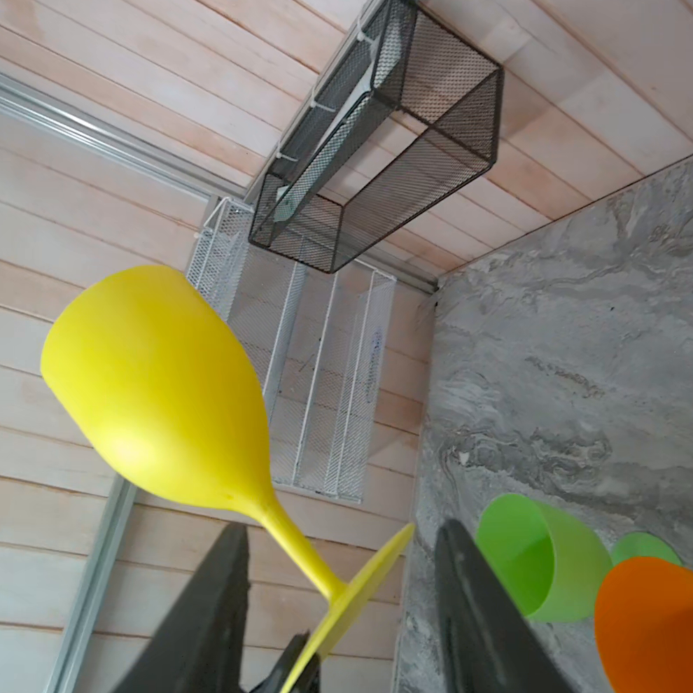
Tell me whether the jaws would still fall short of the orange cup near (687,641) once pushed 59 mm along their axis. -> yes
Would you say the orange cup is left or right of the gripper? -> right
What is the up/down distance the TCP must travel in the tool frame to align with the orange cup? I need it in mm. Roughly is fine. Just the number. Positive means down. -> 247
